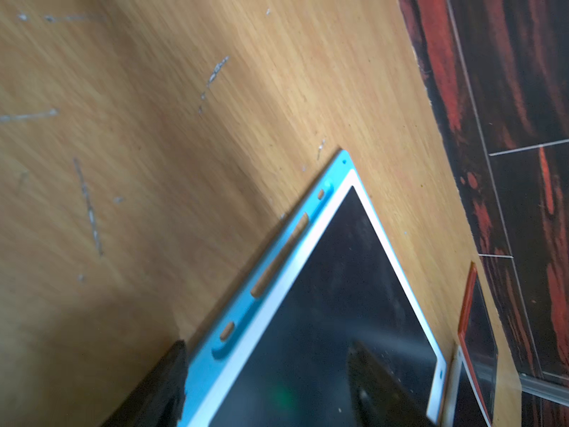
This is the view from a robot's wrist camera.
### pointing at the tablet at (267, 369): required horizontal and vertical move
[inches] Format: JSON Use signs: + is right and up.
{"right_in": 0.1, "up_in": -1.5}

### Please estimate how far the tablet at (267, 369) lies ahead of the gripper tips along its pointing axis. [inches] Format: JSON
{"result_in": 0.7}

